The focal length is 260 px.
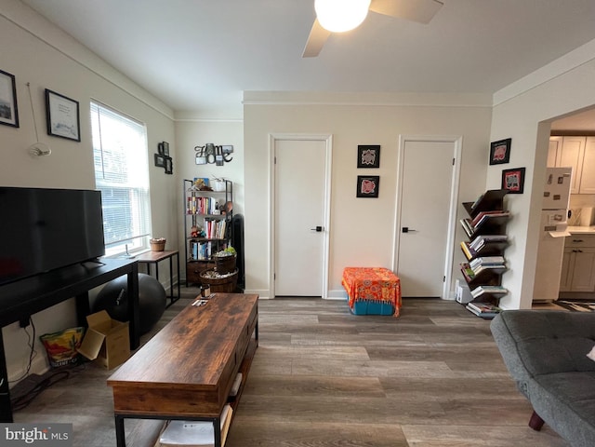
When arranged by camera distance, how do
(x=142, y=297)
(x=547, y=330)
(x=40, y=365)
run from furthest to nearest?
1. (x=142, y=297)
2. (x=40, y=365)
3. (x=547, y=330)

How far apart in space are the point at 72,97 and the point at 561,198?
520 cm

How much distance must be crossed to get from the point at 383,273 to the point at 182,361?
7.99 feet

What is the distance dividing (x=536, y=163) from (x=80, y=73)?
171 inches

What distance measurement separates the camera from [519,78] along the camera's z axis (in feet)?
8.89

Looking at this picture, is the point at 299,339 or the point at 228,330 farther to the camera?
the point at 299,339

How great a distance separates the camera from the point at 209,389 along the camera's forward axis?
45.6 inches

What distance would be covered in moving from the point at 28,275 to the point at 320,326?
232 cm

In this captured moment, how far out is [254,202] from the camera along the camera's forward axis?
324 centimetres

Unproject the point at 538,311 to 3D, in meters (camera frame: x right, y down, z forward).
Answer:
(1.46, 0.53, 1.54)

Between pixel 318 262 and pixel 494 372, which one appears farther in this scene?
pixel 318 262

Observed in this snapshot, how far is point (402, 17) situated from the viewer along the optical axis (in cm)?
135

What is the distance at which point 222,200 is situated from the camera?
3836 mm

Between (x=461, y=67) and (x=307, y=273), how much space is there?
2.76 m

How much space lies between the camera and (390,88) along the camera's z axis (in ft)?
9.82

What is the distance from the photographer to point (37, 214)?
5.47ft

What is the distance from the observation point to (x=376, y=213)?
128 inches

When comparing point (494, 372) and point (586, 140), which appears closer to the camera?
point (494, 372)

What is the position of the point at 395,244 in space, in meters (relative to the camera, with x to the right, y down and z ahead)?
(1.26, 0.27, 3.29)

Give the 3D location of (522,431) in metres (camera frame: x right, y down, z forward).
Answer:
(1.30, 1.20, 1.48)

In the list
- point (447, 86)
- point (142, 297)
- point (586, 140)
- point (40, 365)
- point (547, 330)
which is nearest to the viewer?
point (547, 330)

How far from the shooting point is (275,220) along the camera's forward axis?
129 inches

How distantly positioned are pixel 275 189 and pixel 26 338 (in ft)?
8.19
